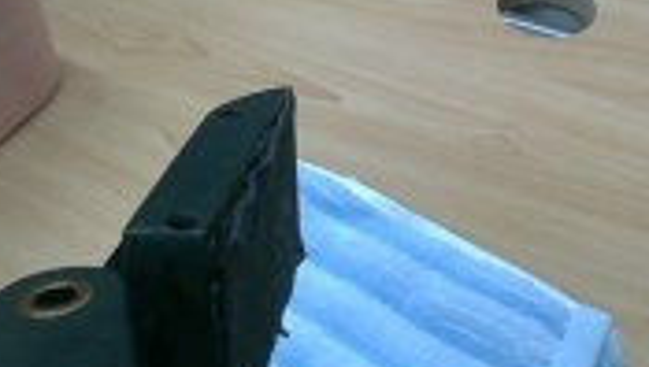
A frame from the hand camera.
the spot at (x=450, y=38) depth beyond the spot at (x=309, y=250) ... 3.6 inches
the spot at (x=476, y=265) camera distance ... 10.6 inches
the spot at (x=146, y=305) depth (from camera) ... 2.9 inches
farther from camera (the spot at (x=139, y=142) vs the spot at (x=621, y=331)) ... the spot at (x=139, y=142)
distance between the spot at (x=476, y=265) and the spot at (x=139, y=142) ... 6.2 inches
